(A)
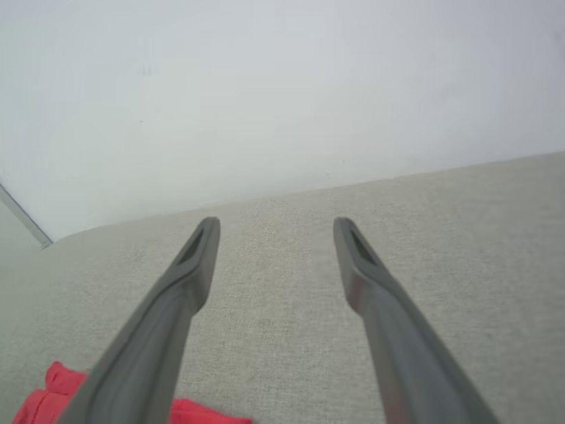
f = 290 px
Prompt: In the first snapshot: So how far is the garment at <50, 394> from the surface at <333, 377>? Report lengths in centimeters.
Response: 25 centimeters.

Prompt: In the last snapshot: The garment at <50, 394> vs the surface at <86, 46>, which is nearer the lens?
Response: The garment at <50, 394>.

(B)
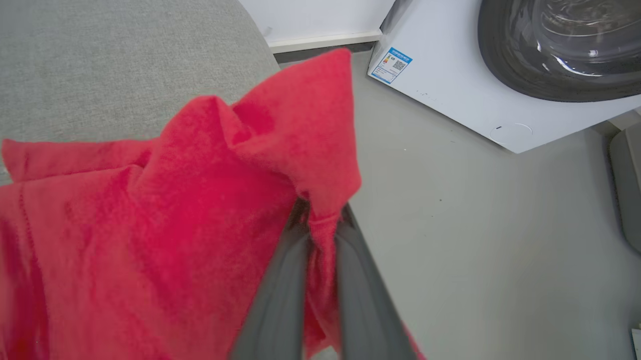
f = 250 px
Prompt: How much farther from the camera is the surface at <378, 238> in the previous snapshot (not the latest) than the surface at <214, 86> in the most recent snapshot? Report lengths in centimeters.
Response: 11 centimeters.

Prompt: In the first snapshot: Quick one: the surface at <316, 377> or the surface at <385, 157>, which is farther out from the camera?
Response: The surface at <385, 157>.

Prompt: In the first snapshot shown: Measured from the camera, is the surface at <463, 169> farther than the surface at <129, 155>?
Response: No.

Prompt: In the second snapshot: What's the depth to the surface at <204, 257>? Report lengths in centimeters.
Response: 14 centimeters.

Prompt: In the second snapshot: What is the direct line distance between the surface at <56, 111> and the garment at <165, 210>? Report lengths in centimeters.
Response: 11 centimeters.

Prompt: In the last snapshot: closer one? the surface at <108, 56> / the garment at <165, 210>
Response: The garment at <165, 210>.

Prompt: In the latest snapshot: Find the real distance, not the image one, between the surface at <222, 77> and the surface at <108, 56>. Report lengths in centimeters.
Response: 9 centimeters.

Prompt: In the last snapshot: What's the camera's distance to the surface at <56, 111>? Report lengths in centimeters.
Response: 17 centimeters.

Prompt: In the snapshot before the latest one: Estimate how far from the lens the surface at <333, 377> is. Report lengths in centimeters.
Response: 22 centimeters.

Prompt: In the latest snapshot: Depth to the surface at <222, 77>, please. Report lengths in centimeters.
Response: 23 centimeters.

